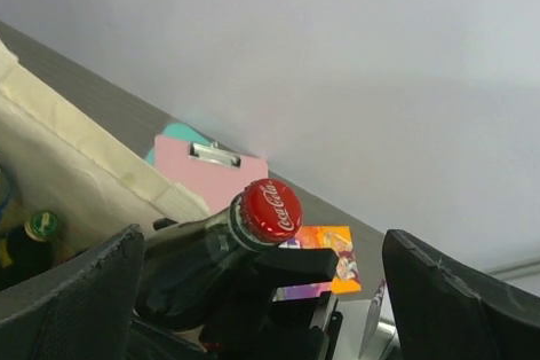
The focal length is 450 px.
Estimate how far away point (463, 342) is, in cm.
8.9
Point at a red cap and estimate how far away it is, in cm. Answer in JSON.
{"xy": [265, 210], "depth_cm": 18.5}
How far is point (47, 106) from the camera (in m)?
0.338
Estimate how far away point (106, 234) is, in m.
0.426
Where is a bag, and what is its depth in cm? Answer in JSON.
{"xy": [37, 132], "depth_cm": 34.9}
